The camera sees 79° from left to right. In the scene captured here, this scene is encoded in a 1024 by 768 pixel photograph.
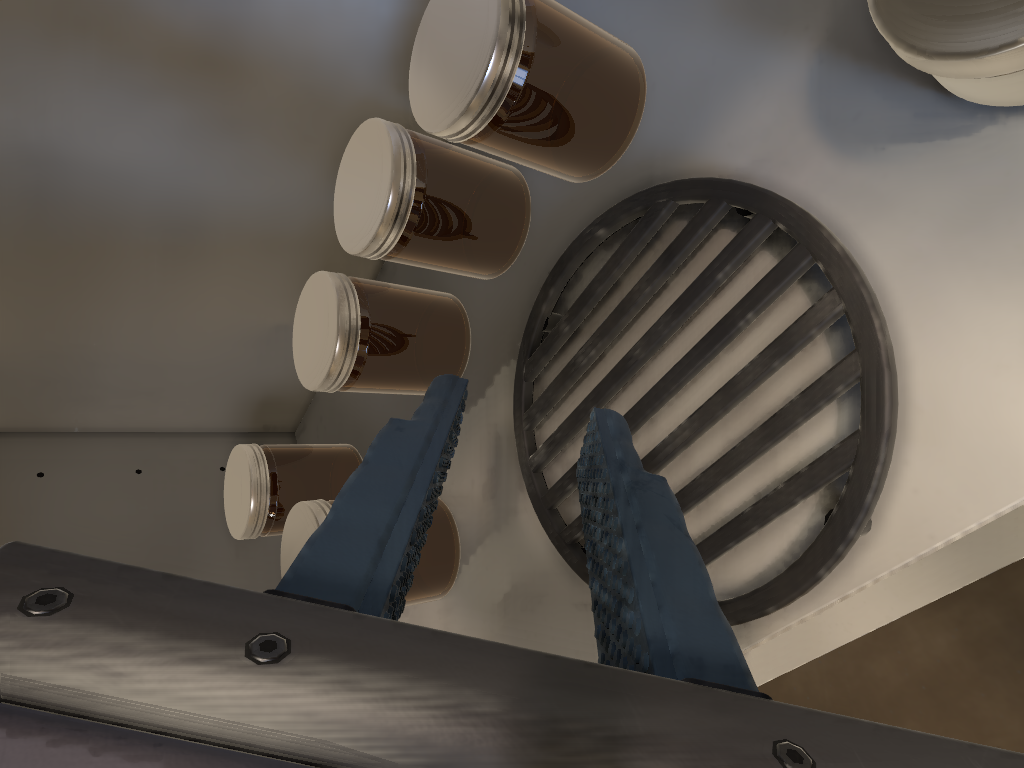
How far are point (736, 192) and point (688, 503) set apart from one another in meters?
0.118

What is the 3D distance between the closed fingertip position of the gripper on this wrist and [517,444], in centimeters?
11.5

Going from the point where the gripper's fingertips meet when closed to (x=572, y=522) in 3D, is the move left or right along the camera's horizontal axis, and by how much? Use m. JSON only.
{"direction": "right", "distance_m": 0.024}

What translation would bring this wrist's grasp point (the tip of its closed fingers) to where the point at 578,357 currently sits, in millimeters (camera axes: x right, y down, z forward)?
(27, -26, 83)

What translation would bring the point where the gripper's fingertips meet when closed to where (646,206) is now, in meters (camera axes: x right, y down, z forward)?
(0.053, -0.089, 0.057)

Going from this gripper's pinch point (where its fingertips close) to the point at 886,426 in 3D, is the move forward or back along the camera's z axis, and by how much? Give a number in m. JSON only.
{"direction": "back", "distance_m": 0.019}

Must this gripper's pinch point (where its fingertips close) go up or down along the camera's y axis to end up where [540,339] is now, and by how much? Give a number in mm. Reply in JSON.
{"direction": "up", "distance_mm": 37}

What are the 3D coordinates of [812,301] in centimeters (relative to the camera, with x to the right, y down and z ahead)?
(10.8, -3.0, 22.5)

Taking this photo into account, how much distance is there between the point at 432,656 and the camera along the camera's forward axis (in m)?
0.071

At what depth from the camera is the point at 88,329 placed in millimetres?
433

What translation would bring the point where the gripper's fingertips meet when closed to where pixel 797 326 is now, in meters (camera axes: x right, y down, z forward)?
(0.092, -0.033, 0.003)

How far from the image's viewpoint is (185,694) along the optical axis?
6.0 cm

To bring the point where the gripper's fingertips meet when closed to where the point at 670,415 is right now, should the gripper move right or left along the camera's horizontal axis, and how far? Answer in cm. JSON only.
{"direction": "right", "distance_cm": 6.5}

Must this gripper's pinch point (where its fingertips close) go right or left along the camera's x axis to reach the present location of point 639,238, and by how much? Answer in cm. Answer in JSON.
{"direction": "right", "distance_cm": 5.0}

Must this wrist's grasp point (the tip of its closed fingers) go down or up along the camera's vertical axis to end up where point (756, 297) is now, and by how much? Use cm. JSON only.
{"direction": "up", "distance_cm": 4.5}

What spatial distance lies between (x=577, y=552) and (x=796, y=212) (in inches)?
6.61

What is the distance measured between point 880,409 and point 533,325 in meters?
0.166

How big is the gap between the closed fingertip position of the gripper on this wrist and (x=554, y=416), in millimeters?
121

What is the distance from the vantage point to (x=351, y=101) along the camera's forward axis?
14.85 inches

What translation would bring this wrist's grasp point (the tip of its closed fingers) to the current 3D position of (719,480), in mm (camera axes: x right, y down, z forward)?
(73, 22, 23)
